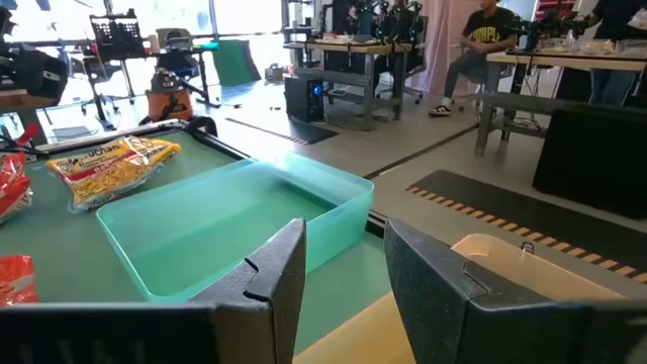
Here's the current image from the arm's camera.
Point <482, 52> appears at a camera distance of 2659 mm.
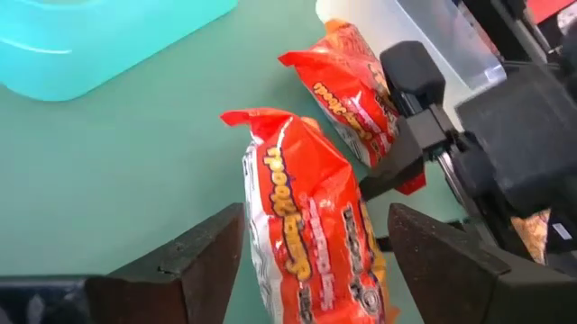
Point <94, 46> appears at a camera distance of 143 mm.
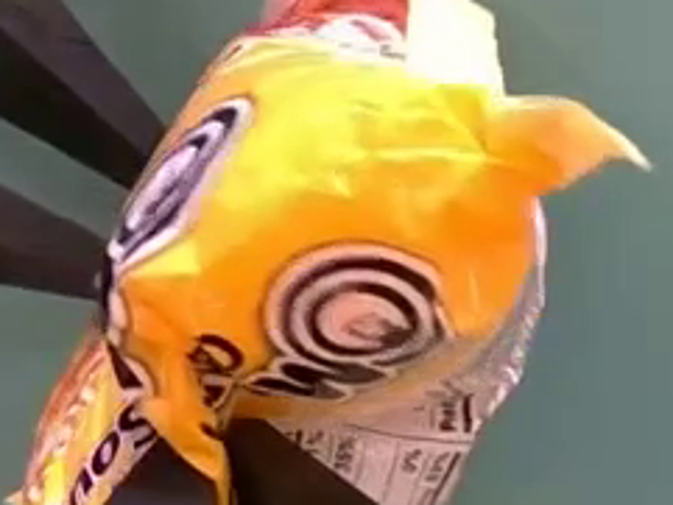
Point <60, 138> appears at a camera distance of 183 mm.
